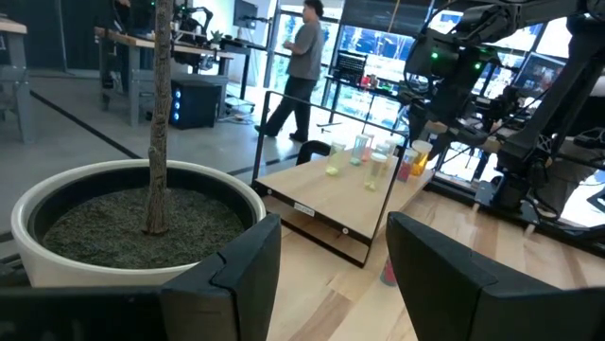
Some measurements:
Quick check: fingertips to the potted plant seen at (108,232), along the approach axis, how far?
Answer: The along-axis distance from the fingertips to the potted plant seen at (108,232) works out to 57 millimeters.
Determine if the end effector, advanced 22 millimeters along its pointing direction, would still be short of the round white plant pot seen at (53,271). Answer yes or no.
Answer: no
Work out how much the end effector should move sideways and vertically to point at the round white plant pot seen at (53,271).
Answer: Getting the TCP in line with the round white plant pot seen at (53,271) takes 118 millimeters left and 28 millimeters down.
